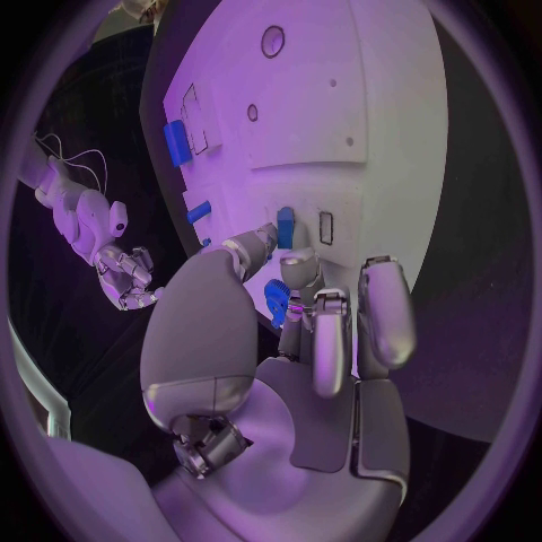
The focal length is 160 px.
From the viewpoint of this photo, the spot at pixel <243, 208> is 7.2 inches away.
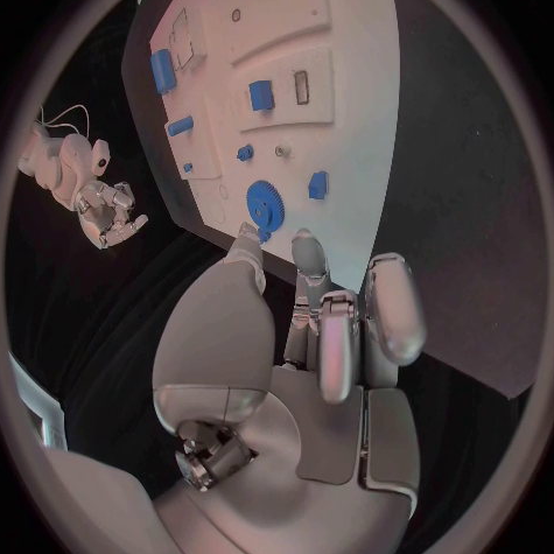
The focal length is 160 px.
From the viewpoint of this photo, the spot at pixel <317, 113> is 4.1 inches away.
